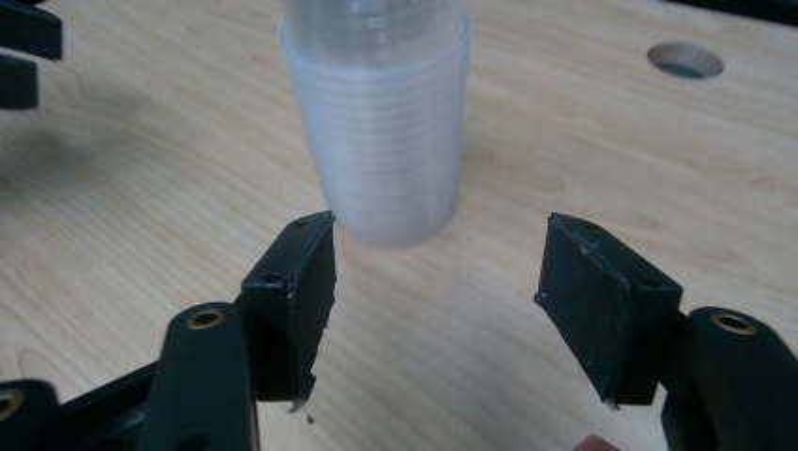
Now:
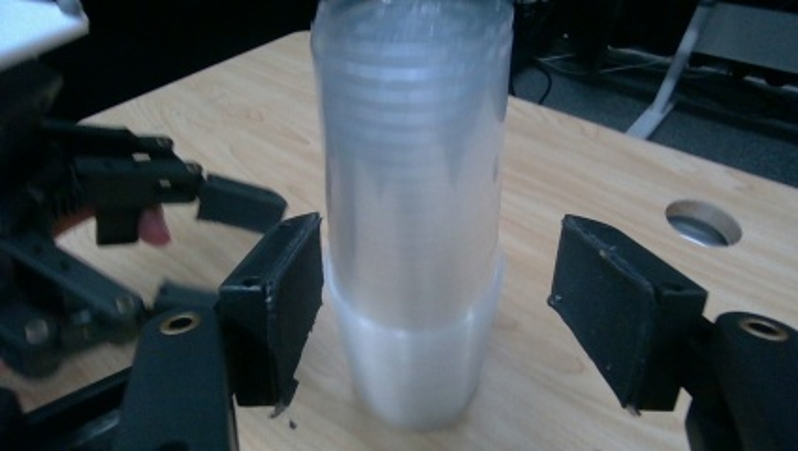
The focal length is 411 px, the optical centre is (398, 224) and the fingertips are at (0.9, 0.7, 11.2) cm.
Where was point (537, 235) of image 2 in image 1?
[514, 81]
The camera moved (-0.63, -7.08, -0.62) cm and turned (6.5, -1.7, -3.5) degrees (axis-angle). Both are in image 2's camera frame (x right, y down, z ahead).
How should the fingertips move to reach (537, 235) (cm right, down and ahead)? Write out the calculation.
In image 1: (514, 81)
Lens distortion: small
Without the rotation = (514, 81) rotated by (-6.5, 1.7, 3.5) degrees = (530, 138)
Shift in y = 138 - 235 = -97 px
Pixels from centre = 138 - 224 = -86 px
Depth = (focal length × move down - pixels from centre × move ahead) / shift = (411 × (-7.08) - (-86) × (-0.62)) / (-97) = (-2909.88 - 53.32) / (-97) = -2963.2 / (-97) = 30.5 cm
Right of the camera = (x - centre x) × depth / focal length = (537 - 398) × 30.5 / 411 = 10.3 cm
Down from the camera = (y - centre y) × depth / focal length = (235 - 224) × 30.5 / 411 = 0.8 cm
From the fingertips = (right, down, depth) - fingertips = (10.3, 0.8, 30.5) - (0.9, 0.7, 11.2) = (9.4, 0.1, 19.3) cm
Between the fingers? no
